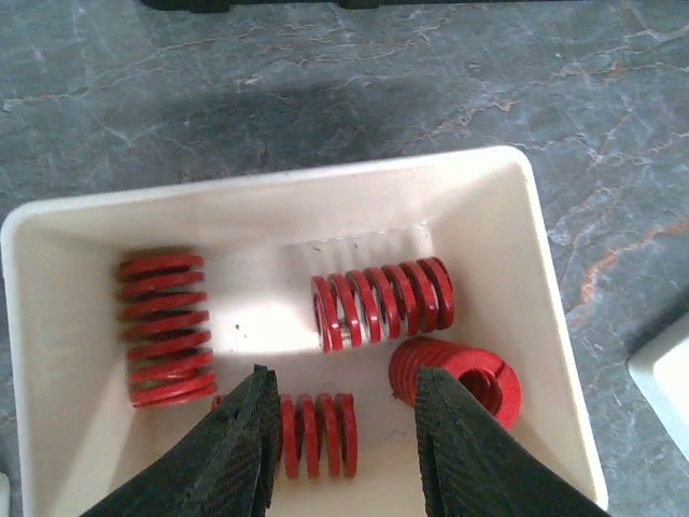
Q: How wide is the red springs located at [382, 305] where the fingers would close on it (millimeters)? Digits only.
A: 27
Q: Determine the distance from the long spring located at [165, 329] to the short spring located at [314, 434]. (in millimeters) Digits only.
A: 65
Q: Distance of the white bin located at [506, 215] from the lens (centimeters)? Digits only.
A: 13.5
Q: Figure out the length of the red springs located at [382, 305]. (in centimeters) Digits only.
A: 5.2
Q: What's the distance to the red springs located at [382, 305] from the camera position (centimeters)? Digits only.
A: 15.7
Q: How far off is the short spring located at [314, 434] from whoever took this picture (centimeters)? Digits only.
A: 15.0
